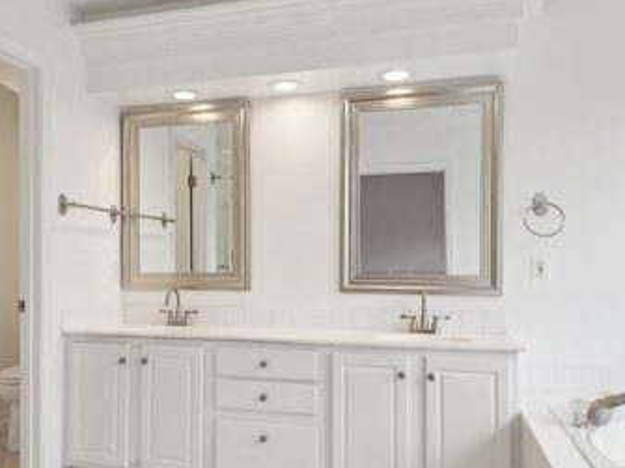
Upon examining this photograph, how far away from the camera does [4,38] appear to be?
226cm

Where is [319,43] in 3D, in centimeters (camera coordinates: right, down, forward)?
(2, -84, 256)

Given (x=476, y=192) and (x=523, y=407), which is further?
(x=476, y=192)

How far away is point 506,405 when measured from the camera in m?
2.14

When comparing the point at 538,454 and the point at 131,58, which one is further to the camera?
the point at 131,58

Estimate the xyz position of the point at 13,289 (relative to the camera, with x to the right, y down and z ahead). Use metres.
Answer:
(-2.13, 0.40, 3.76)

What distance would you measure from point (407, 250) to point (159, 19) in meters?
1.58

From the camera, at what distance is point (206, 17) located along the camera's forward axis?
100 inches

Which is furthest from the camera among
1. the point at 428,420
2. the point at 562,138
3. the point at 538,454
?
the point at 562,138

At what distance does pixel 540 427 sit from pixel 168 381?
1512 millimetres

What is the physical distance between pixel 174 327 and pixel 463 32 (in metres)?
1.90

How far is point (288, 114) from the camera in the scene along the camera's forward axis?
2909 mm

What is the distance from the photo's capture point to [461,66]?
2.55 metres

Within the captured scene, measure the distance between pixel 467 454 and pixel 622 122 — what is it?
158cm

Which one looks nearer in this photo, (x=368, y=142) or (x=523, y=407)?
(x=523, y=407)

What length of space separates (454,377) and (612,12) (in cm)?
174

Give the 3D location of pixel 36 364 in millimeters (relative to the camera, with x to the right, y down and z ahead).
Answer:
(-1256, 593, 2380)

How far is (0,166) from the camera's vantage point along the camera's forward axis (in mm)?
3659

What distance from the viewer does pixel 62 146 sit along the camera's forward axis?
102 inches

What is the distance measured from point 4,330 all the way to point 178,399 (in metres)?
1.99

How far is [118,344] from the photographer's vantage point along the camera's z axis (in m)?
2.49

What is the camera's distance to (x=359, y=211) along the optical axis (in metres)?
2.79

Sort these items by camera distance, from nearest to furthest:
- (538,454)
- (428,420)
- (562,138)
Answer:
(538,454)
(428,420)
(562,138)
